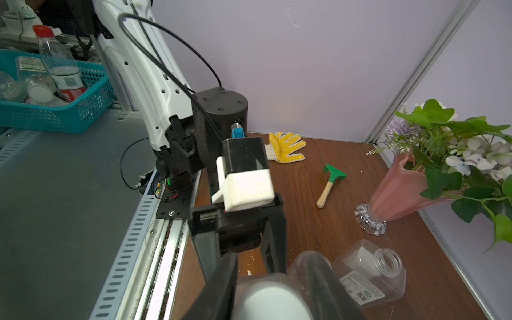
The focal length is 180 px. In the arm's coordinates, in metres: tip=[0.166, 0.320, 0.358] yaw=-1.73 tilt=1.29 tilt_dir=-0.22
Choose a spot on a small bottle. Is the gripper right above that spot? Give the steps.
Small bottle: pixel (368, 270)
Spot straight below the gripper: below the image
Error right in the image ≈ 0.223 m
Error up in the image ≈ 0.074 m
Image right, in the arm's axes = (cos(yaw), sin(yaw)) = (cos(-1.73), sin(-1.73)) = (-0.159, -0.987)
Image up, in the arm's axes = (-sin(yaw), cos(yaw)) = (0.987, -0.159)
Move = error right · image right + error up · image up = 0.223 · (-0.159, -0.987) + 0.074 · (0.987, -0.159) = (0.038, -0.232) m
Goal = tip + move = (0.166, 0.320) + (0.038, -0.232) = (0.204, 0.088) m
Length of the move = √(0.038² + (-0.232)²) = 0.235 m
Lined up (within 0.02 m)? 0.235 ≥ 0.02, so no
